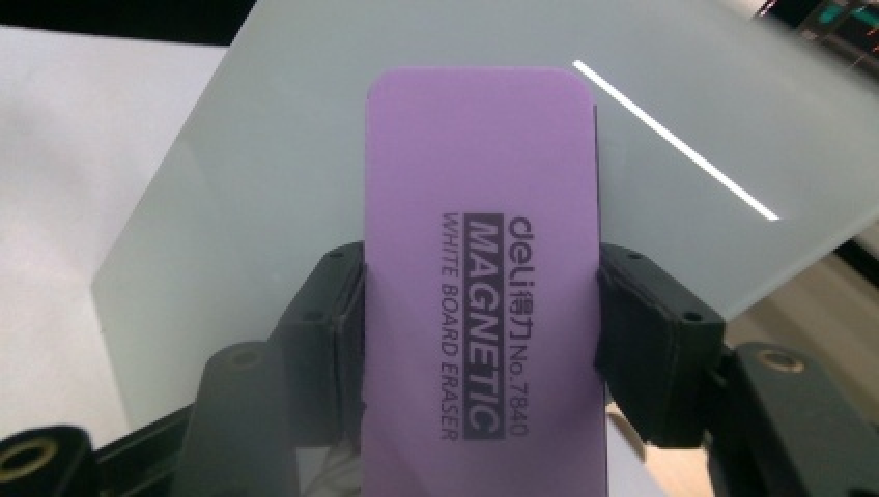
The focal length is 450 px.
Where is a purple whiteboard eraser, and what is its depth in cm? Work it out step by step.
Location: (484, 390)
Edges: (367, 282), (596, 282)
Size in the image = 596 − 367 = 229 px
Physical size ≈ 4.2 cm
Distance from the camera = focal length × physical size / size in the image = 450 × 4.2 / 229 = 8.3 cm
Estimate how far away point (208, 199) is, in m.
0.210
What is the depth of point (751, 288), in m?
0.096
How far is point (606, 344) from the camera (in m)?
0.081
